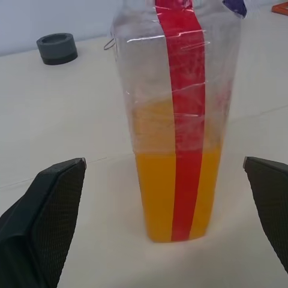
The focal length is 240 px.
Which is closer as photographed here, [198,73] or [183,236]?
[198,73]

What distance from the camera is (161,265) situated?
143 millimetres

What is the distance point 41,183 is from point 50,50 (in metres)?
0.379

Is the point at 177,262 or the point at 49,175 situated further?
the point at 177,262

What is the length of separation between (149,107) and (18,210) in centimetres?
6.4

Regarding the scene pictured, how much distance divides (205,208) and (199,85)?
0.071 m

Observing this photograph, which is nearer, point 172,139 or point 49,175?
point 49,175

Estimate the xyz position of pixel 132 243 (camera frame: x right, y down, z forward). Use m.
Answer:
(-0.007, 0.065, 0.155)

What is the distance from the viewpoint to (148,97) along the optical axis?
10.3cm

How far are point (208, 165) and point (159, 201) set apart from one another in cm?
3.3

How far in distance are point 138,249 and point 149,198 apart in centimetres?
4.7

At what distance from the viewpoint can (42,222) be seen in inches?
2.47

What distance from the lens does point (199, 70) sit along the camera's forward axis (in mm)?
96

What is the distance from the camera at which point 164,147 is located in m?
0.108

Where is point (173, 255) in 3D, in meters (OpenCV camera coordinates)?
(0.018, 0.070, 0.147)

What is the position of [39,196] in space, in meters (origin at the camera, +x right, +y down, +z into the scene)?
(-0.029, 0.015, 0.067)

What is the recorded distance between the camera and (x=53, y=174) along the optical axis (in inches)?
3.02

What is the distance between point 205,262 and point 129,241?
4.9cm

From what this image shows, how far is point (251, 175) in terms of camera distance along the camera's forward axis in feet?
0.324

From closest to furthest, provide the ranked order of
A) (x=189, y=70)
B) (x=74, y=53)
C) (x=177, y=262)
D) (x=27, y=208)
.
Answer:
(x=27, y=208) < (x=189, y=70) < (x=177, y=262) < (x=74, y=53)

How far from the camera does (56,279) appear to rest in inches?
2.78

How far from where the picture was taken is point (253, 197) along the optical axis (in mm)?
97

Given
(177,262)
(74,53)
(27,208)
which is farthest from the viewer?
(74,53)
